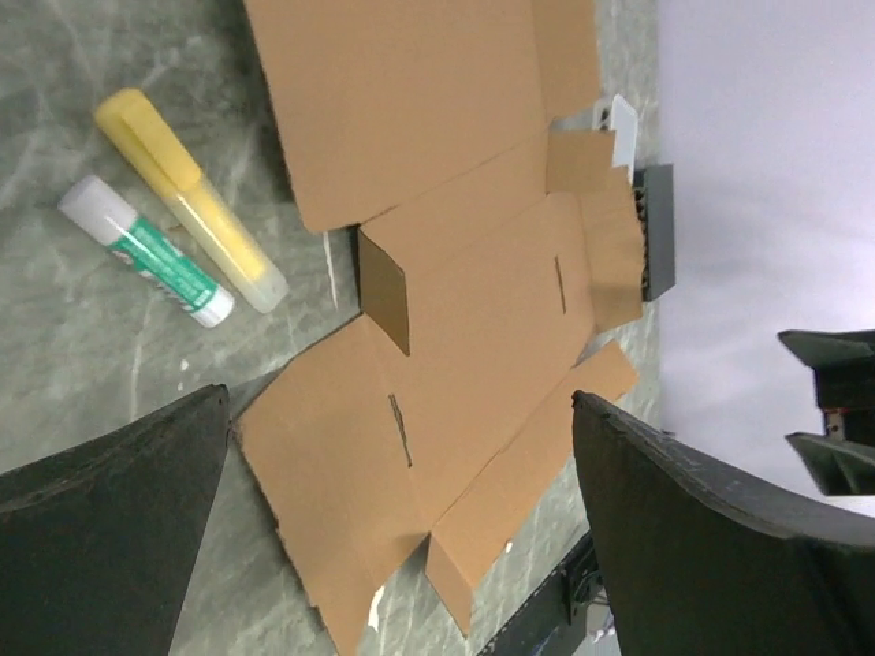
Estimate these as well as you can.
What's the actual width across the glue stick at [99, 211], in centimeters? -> 1.8
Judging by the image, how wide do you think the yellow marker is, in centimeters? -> 2.0
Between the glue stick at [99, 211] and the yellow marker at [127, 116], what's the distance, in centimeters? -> 4.2
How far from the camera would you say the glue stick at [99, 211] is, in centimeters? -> 23.2
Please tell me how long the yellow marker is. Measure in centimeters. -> 11.7
